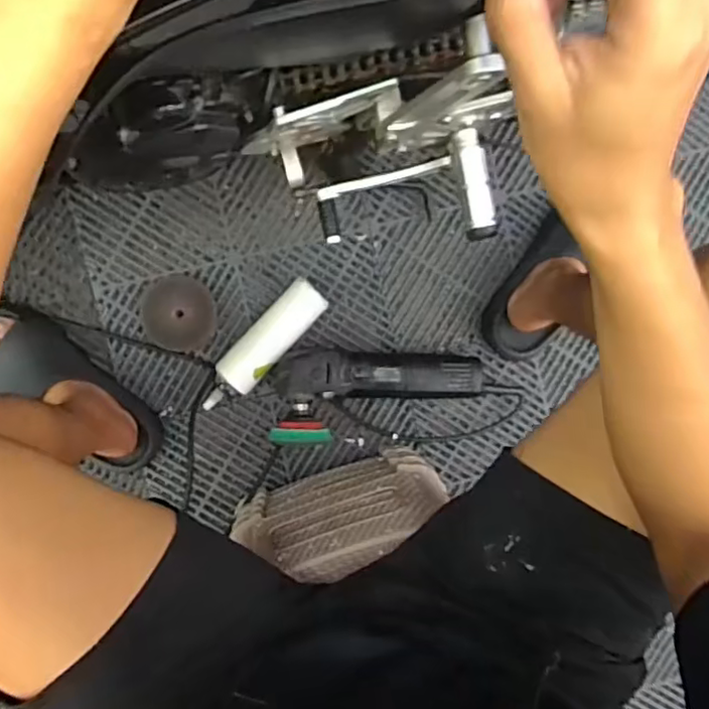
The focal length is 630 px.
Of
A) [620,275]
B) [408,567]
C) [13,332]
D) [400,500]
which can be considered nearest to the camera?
[620,275]

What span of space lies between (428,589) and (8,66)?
45.0 cm

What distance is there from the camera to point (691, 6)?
194 millimetres

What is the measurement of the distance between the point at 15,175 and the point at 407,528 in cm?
49.1

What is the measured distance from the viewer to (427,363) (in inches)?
34.25

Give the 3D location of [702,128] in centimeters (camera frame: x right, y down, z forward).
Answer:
(51.7, -33.6, 93.8)

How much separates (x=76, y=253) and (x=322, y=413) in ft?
1.349

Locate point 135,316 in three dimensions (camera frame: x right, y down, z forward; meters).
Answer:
(-0.305, -0.053, 0.880)

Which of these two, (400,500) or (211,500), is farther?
(211,500)

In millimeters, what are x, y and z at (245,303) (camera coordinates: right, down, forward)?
(-154, -72, 891)

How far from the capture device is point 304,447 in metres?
0.919

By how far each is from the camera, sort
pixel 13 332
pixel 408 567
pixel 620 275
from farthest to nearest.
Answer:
1. pixel 13 332
2. pixel 408 567
3. pixel 620 275

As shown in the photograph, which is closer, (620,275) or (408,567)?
(620,275)

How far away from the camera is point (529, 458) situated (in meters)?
0.504

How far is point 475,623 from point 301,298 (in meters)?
0.492

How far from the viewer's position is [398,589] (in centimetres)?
51.1

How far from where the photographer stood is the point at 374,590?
0.516 metres

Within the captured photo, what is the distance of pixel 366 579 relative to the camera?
52.5cm

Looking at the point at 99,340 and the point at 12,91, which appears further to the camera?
the point at 99,340

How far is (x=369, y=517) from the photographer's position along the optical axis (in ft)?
2.160

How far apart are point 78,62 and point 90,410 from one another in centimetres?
65.7

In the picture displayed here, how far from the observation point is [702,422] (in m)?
0.319

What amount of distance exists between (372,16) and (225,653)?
48.1 cm
